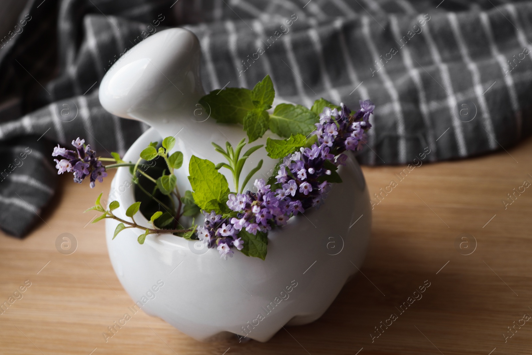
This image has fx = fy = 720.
Seen from the camera, the green mint leaf at (207,184) lies at a depth of 27cm.
The range from the camera to the ceramic pestle at (174,100) is 28cm.
The z-distance from the camera to the lavender sprig at (290,181) is 26cm.
Along the camera's viewing axis, the herb stem at (149,229) is 28cm out.
Of point (185,256) and point (447,247), the one farther from the camera is point (447,247).
The camera sees point (100,121) at a depth of 42cm.
